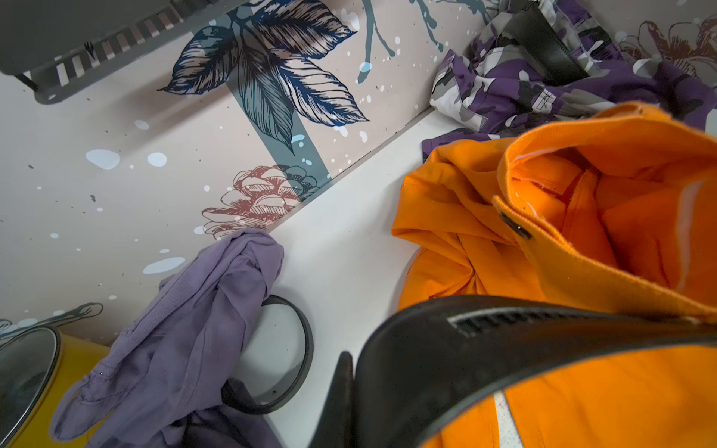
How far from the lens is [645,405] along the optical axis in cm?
23.2

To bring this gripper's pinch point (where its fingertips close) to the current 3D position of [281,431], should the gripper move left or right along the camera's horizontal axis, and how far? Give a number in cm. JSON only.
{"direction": "left", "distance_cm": 9.3}

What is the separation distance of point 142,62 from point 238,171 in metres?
0.190

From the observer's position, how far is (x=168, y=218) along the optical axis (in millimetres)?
449

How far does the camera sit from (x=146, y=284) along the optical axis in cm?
48.2

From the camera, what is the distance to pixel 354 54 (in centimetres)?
49.2

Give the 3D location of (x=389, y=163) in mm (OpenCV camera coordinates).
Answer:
(70, -113, 545)

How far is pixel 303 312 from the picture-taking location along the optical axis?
15.31 inches

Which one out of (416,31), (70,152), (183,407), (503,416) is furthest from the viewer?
(416,31)

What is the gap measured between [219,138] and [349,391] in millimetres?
465

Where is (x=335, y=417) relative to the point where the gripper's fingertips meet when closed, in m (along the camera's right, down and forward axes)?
(-0.006, -0.003, -0.031)

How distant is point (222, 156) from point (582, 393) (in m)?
0.567

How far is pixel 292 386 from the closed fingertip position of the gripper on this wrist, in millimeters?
291

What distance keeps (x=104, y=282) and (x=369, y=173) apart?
20.51 inches

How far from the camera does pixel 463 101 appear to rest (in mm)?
480

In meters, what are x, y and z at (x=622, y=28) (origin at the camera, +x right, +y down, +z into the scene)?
(0.512, -0.344, 0.484)

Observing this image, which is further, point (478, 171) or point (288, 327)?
point (288, 327)

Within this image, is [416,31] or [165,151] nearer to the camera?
[165,151]

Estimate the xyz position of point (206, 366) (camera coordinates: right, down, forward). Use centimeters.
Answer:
(-17.5, 16.0, 29.3)

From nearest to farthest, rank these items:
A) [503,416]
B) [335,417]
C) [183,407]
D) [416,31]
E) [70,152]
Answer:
[335,417] → [503,416] → [183,407] → [70,152] → [416,31]

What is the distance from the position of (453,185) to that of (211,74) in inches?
15.59

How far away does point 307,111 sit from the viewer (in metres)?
0.496

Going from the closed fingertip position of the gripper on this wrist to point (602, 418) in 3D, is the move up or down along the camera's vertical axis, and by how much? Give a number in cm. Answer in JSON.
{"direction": "down", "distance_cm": 12.3}

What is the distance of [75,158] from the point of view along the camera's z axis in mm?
345

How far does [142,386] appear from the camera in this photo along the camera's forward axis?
29.0cm

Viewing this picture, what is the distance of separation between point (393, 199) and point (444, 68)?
0.294m

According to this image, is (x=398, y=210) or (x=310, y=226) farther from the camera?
(x=310, y=226)
